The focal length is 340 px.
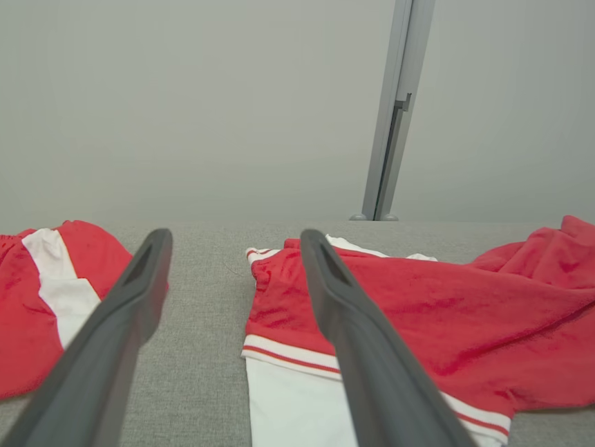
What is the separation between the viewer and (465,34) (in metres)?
0.641

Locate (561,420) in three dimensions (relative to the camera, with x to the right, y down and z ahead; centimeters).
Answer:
(16.1, 12.0, 22.4)

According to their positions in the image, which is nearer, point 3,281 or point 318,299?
point 318,299

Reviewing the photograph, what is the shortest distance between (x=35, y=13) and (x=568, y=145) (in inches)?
42.46

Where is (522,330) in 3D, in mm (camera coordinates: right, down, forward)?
(162, 78, 268)

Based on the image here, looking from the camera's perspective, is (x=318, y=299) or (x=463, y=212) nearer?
(x=318, y=299)

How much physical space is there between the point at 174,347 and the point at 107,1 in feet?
2.025

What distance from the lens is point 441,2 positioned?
0.612 meters

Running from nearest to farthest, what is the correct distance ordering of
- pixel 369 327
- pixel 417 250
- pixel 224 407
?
pixel 369 327
pixel 224 407
pixel 417 250

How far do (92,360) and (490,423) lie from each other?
0.229 metres

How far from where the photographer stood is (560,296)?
28.4cm

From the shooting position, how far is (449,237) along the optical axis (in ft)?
1.438

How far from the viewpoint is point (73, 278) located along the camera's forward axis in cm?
26.2

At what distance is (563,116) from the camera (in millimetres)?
735

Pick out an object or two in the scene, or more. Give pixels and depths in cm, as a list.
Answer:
- garment (495, 309): 27.4 cm

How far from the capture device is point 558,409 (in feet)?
0.757

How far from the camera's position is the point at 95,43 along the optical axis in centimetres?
56.1

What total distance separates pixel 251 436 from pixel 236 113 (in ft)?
1.897
